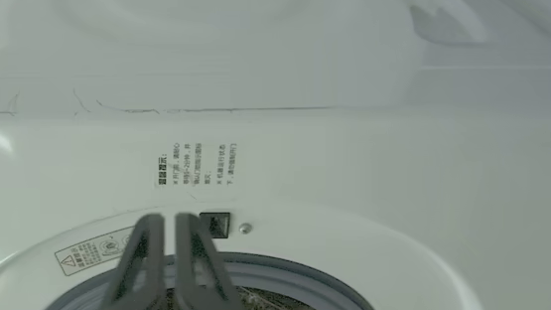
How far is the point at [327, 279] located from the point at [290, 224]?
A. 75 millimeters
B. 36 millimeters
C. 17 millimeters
A
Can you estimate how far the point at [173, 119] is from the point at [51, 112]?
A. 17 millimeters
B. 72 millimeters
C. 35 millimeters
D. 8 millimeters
B
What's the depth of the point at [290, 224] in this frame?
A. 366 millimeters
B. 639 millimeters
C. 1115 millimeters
A
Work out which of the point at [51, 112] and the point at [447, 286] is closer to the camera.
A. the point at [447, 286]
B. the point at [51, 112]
B
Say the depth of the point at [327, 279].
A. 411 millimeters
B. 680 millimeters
A
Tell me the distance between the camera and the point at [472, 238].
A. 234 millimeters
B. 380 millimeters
B
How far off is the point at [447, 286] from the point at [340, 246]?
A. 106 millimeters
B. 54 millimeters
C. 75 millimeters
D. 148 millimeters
A
